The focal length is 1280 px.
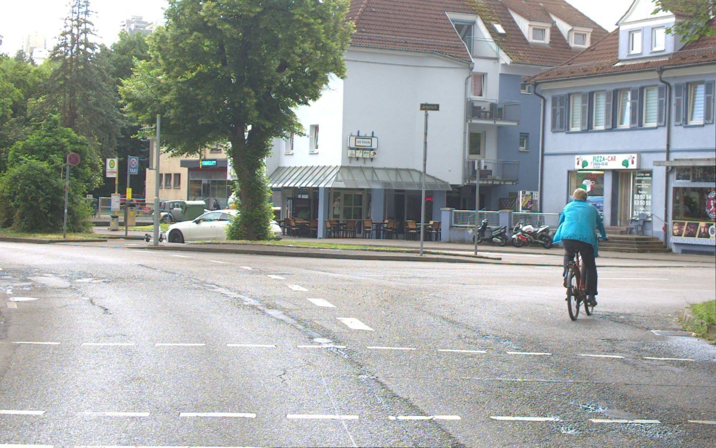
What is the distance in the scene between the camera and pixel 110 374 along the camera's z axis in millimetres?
10697

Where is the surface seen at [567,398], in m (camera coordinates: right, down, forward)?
(1.67, 1.40, 10.08)

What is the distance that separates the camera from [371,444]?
796 centimetres

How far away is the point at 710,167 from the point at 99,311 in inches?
1436

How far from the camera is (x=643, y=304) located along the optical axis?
70.7 ft

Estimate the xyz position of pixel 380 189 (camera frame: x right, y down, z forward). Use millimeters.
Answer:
(1259, -1485, 63317)

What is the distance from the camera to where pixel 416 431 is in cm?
843

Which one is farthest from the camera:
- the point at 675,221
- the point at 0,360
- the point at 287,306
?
the point at 675,221

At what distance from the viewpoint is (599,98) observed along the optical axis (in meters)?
54.4

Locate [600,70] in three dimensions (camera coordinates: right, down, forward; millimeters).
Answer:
(10393, -6296, 54313)

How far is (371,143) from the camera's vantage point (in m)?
59.0

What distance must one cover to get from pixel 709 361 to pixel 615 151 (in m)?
40.9

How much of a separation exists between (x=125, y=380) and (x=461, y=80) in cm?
5142

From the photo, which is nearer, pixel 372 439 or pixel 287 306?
pixel 372 439

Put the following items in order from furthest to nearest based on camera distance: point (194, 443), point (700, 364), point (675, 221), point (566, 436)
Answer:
point (675, 221) → point (700, 364) → point (566, 436) → point (194, 443)

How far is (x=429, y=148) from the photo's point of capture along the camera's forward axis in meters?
60.6

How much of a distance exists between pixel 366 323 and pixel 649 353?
11.6ft

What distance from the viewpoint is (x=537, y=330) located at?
15759mm

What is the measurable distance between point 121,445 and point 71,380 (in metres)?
2.72

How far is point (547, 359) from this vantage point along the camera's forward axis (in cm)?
1267

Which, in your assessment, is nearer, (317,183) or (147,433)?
(147,433)

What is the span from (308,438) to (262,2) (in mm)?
30263
